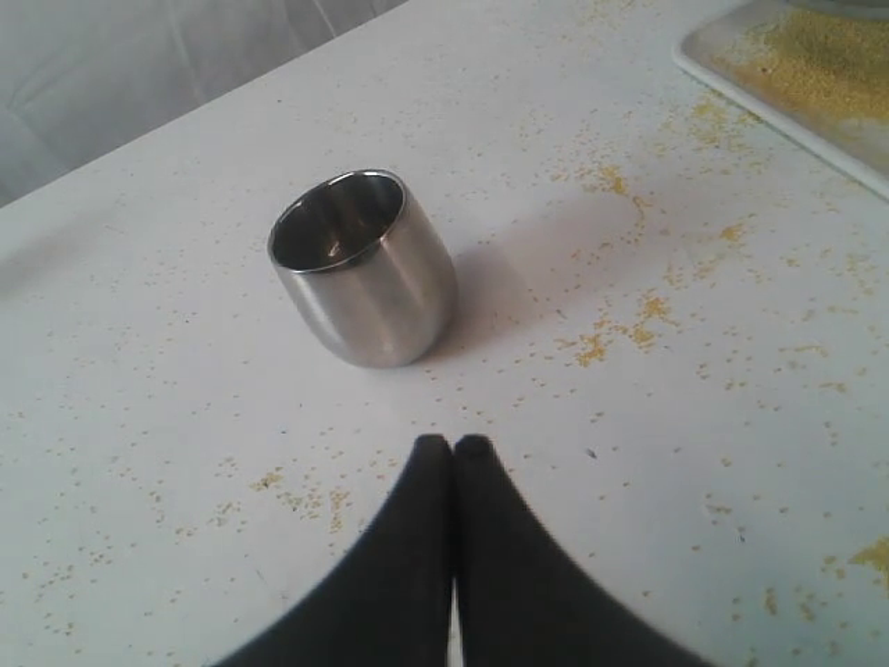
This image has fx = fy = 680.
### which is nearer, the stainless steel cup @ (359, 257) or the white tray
The stainless steel cup.

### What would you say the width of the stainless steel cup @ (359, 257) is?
2.7 in.

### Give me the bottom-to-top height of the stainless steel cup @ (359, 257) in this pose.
3.0 in.

